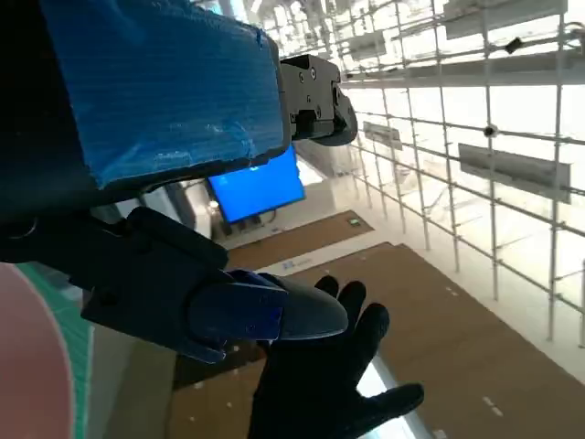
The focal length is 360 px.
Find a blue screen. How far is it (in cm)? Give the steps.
Location: (260, 187)
Edges: (218, 203), (299, 171)
Size in pixels = √((299 - 218)² + (203 - 171)²) = 87 px
Physical size ≈ 33.0 cm
Distance = focal length × physical size / size in pixels = 360 × 33.0 / 87 = 136.6 cm
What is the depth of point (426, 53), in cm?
303.6
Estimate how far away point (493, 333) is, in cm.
238.7
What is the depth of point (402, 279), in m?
3.09
